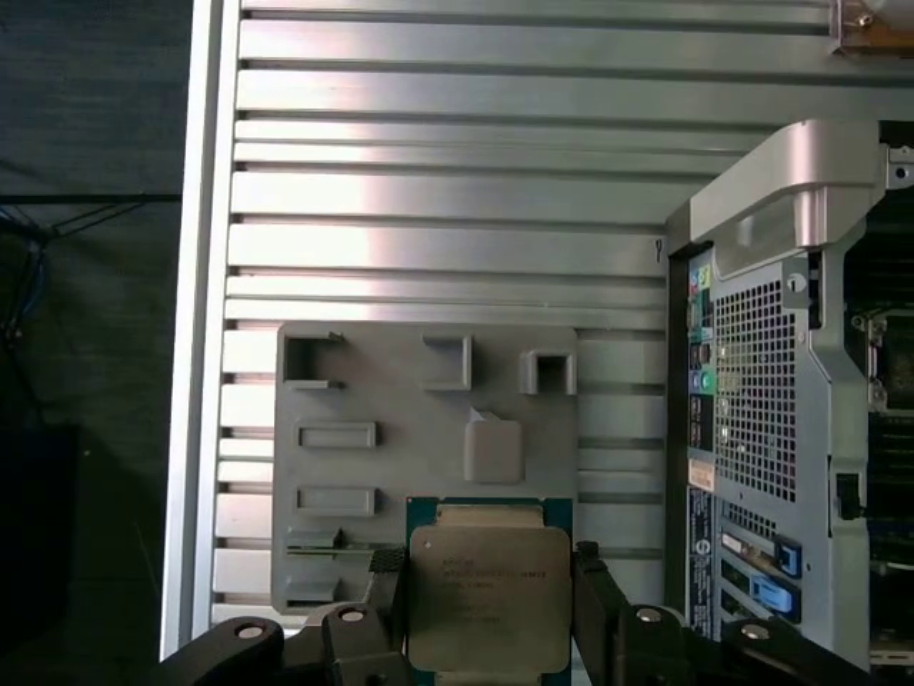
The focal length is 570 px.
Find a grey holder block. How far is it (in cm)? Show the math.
Position in the image: (493, 446)
Endpoints: (494, 415), (494, 482)
Span in the image = 482 - 415 = 67 px
Real span: about 3.2 cm
Distance = focal length * real span / span in the image = 570 * 3.2 / 67 = 27.2 cm
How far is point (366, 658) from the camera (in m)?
0.093
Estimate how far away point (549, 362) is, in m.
0.390
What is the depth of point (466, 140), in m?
0.427
